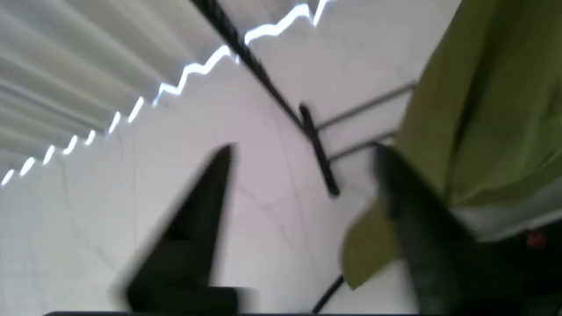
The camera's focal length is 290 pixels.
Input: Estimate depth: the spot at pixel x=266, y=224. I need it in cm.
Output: 107.8
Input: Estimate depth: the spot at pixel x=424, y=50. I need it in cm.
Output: 104.8
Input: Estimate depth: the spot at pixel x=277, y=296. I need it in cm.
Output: 97.5
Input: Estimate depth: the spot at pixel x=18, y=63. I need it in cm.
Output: 116.0
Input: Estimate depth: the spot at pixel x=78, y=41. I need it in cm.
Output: 116.4
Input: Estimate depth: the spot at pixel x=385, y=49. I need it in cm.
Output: 111.3
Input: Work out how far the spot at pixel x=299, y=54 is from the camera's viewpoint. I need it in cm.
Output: 126.8
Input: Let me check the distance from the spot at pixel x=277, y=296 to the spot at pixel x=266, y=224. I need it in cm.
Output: 25.2
